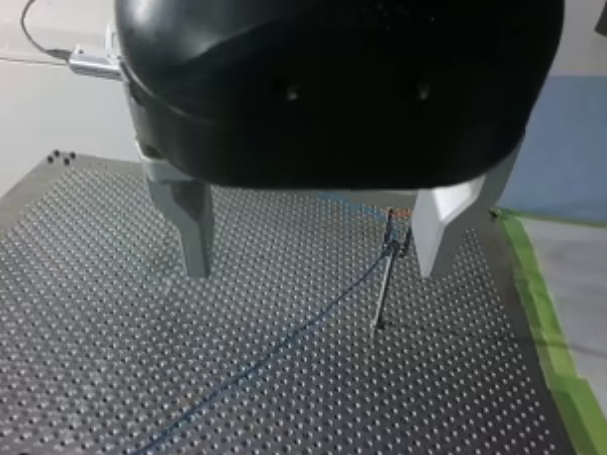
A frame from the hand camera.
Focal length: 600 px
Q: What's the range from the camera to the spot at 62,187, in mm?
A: 996 mm
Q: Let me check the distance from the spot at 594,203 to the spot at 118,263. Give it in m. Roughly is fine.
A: 0.90 m
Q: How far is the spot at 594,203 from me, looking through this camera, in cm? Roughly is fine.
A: 120 cm
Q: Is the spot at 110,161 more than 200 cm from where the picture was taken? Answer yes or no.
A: no
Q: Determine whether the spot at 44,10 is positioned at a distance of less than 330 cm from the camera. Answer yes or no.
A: yes
